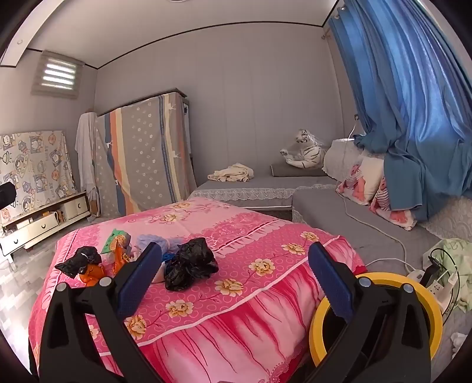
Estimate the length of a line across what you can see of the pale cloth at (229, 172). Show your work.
Actual span ≈ 46.2 cm
Endpoints: (214, 172), (253, 172)
Apparent span = 253 - 214 = 39 px
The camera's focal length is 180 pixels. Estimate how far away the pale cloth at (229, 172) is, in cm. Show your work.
Distance from the camera = focal length × actual span / apparent span = 180 × 46.2 / 39 = 213.2 cm
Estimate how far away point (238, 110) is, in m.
2.338
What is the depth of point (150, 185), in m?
2.148
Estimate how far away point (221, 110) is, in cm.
235.7
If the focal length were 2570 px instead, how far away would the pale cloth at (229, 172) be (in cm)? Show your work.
Distance from the camera = focal length × actual span / apparent span = 2570 × 46.2 / 39 = 3044.5 cm
